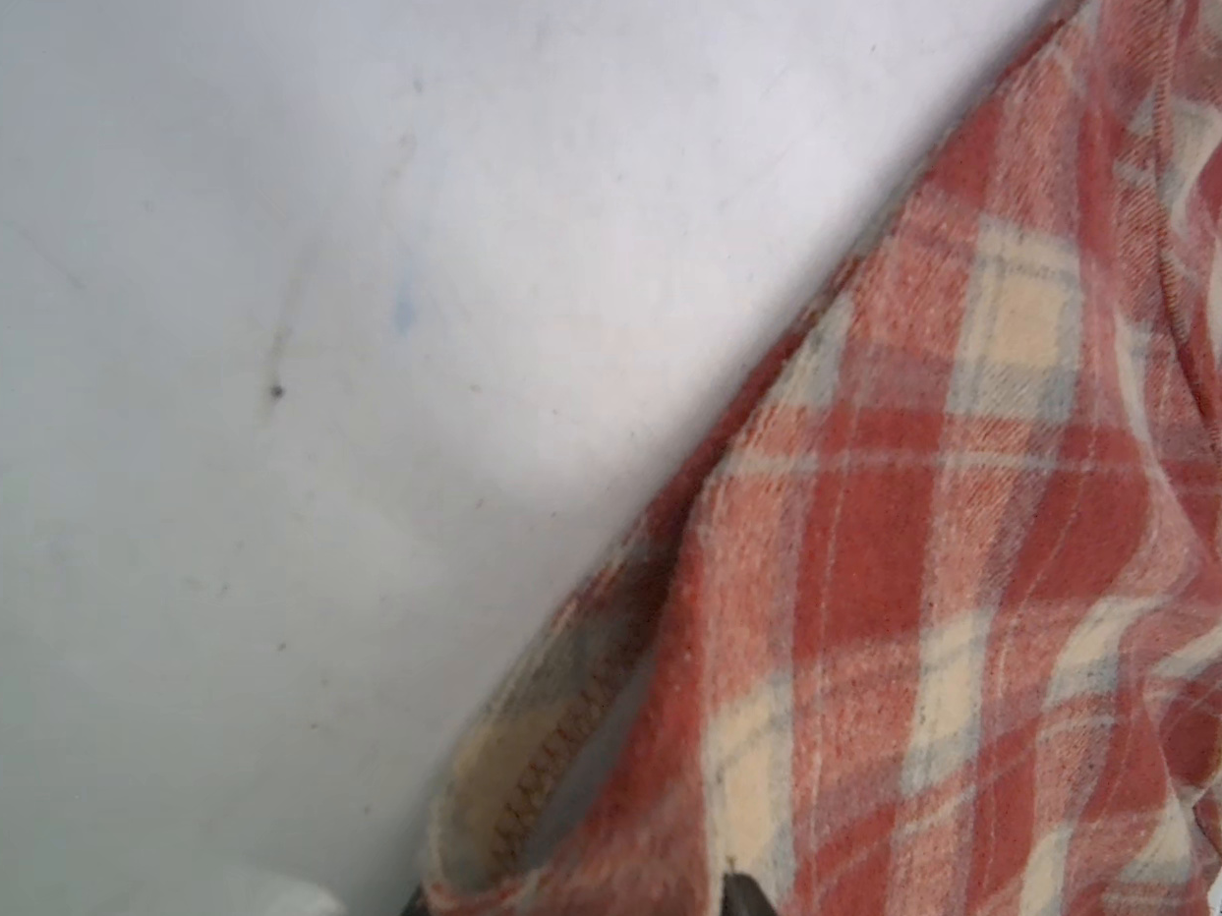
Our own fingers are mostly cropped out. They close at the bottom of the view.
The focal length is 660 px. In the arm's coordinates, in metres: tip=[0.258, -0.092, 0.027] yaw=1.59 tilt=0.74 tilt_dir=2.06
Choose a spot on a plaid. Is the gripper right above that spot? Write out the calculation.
Plaid: at (947, 586)
Where the gripper would land: (561, 901)
Gap right in the image ≈ 0.124 m
Gap up in the image ≈ 0.025 m
Image right, in the arm's axes = (cos(yaw), sin(yaw)) = (cos(1.59), sin(1.59)) = (-0.019, 1.000)
Image up, in the arm's axes = (-sin(yaw), cos(yaw)) = (-1.000, -0.019)
Move = gap right × image right + gap up × image up = 0.124 × (-0.019, 1.000) + 0.025 × (-1.000, -0.019) = (-0.027, 0.124) m
Goal = tip + move = (0.258, -0.092) + (-0.027, 0.124) = (0.231, 0.032) m
Length of the move = √((-0.027)² + 0.124²) = 0.127 m
Lined up (within 0.02 m)? 0.127 ≥ 0.02, so no
